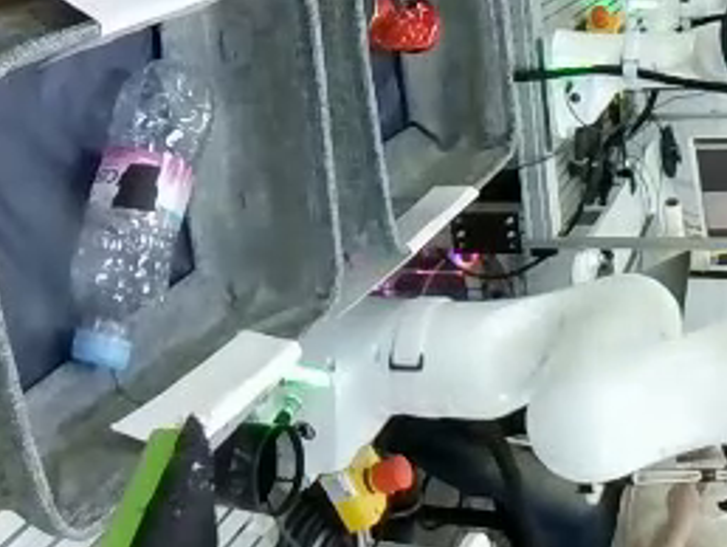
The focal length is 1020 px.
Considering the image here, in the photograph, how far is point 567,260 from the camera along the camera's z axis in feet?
7.02

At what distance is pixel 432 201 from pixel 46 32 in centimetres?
44.0

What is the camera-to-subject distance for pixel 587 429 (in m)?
0.81

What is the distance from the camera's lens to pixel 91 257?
0.56 metres

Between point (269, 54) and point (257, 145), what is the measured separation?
6.1 centimetres

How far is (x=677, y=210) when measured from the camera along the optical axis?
2848 millimetres

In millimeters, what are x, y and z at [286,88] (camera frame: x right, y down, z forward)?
(-48, -113, 619)

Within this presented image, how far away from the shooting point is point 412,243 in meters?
0.74

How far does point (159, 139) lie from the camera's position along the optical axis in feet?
1.82

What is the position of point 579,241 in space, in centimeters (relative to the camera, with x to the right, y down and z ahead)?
(46.1, -6.7, 215.9)

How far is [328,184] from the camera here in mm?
635

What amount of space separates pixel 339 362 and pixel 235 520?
0.20 meters

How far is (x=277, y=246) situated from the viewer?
66.3 cm

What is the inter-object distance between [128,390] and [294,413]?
16.38 inches

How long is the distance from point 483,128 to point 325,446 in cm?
35.2

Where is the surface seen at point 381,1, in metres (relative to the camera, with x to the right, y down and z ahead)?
(0.014, -0.227, 0.837)

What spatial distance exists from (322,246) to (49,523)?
274 millimetres

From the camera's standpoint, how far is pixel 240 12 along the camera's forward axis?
0.60 m
